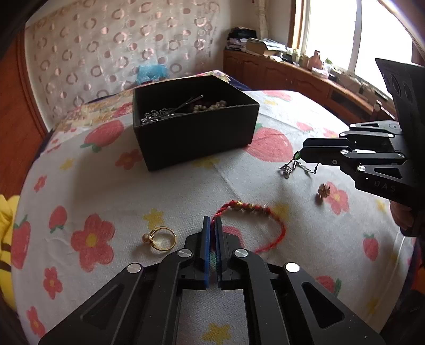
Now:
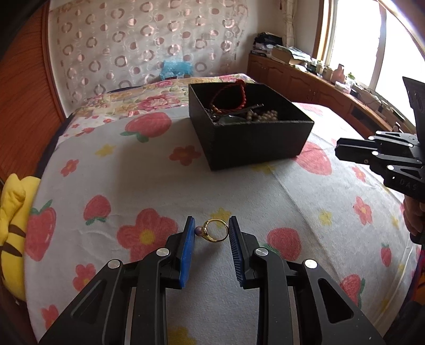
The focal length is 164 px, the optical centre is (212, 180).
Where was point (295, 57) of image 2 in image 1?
[269, 48]
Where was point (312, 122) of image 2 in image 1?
[257, 104]
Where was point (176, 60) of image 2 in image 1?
[151, 64]
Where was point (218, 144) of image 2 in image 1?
[145, 145]
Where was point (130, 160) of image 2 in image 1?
[84, 171]
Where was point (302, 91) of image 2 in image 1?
[279, 81]
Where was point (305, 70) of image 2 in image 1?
[280, 60]
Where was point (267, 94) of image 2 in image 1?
[216, 85]
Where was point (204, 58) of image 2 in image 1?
[178, 59]
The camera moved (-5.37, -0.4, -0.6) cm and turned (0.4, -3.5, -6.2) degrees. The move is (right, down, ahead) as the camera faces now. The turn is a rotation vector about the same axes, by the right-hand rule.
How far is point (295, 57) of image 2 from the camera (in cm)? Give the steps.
Match in image 1: (269, 48)
Lens distortion: too large to triangulate
Depth by eye ≈ 112.5 cm
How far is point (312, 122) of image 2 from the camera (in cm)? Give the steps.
Match in image 1: (257, 104)
Lens distortion: too large to triangulate
Depth by eye ≈ 15.6 cm
